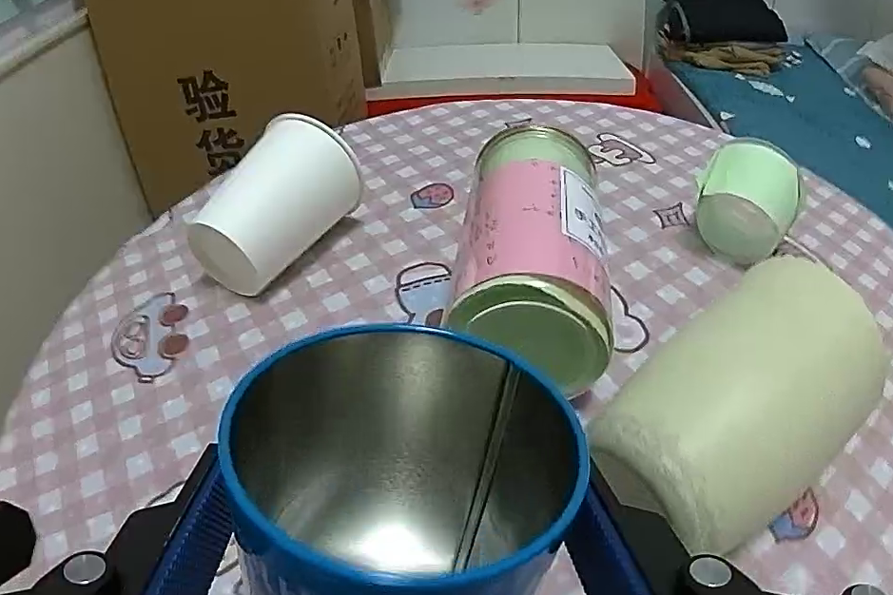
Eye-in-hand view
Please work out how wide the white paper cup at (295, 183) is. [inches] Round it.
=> 2 inches.
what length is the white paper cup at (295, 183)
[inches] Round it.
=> 4 inches.
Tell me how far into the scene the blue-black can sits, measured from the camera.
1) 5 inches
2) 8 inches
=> 1
